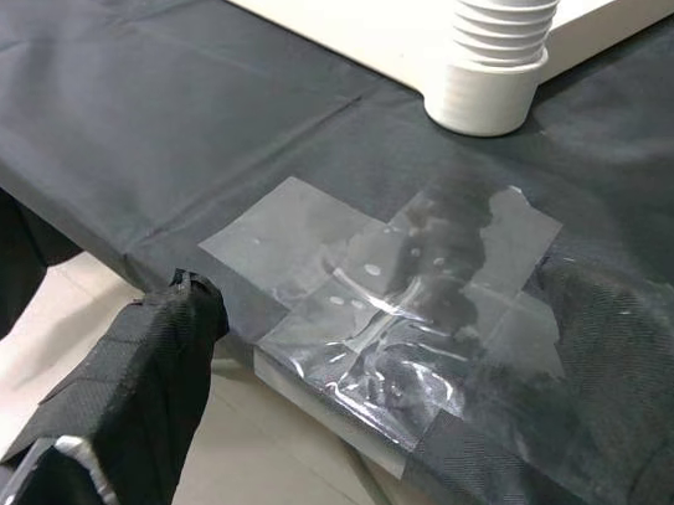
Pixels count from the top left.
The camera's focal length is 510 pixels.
The photo places the surface at 53,111 at a depth of 0.273 m.
From the viewpoint of this photo, the surface at 433,214 is 0.210 m away.
The camera depth at the surface at 523,420 is 0.145 m.
The camera sees the surface at 305,289 at a depth of 0.182 m.
The depth of the surface at 243,127 is 0.260 m.
The depth of the surface at 479,446 is 0.140 m.
The surface at 523,420 lies at a distance from the surface at 243,127 of about 0.188 m.
